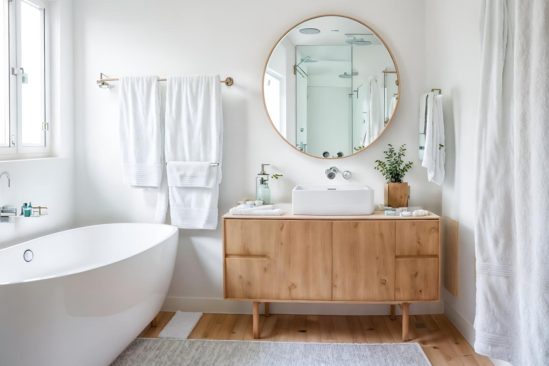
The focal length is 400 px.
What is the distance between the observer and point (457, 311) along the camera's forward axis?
253 cm

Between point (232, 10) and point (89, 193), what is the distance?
1.68 meters

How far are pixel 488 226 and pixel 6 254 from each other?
2414 millimetres

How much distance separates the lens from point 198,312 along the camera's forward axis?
282cm

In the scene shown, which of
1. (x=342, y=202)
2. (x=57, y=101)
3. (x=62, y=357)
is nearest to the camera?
(x=62, y=357)

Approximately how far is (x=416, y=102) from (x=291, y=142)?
0.89 m

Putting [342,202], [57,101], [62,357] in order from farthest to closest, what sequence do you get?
1. [57,101]
2. [342,202]
3. [62,357]

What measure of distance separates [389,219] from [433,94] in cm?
84

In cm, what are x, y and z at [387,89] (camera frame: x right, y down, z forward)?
(76, -63, 269)

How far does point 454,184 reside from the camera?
2.50 m

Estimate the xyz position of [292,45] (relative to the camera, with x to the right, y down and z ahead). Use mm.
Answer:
(125, -941, 2708)

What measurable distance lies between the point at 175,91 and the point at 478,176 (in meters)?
1.91

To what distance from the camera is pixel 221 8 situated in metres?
2.75

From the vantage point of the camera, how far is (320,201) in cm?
238

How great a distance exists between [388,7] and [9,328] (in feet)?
8.99

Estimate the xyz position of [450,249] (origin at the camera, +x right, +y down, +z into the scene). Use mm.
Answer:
(1121, 421, 2553)

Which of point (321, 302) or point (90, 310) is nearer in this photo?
point (90, 310)

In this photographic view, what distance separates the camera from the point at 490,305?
1.83 m

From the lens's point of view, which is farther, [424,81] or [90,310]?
[424,81]

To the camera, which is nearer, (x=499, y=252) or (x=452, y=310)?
(x=499, y=252)

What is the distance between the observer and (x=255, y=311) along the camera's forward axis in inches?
96.1

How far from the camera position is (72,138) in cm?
292

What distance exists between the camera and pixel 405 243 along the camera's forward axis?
2.32m
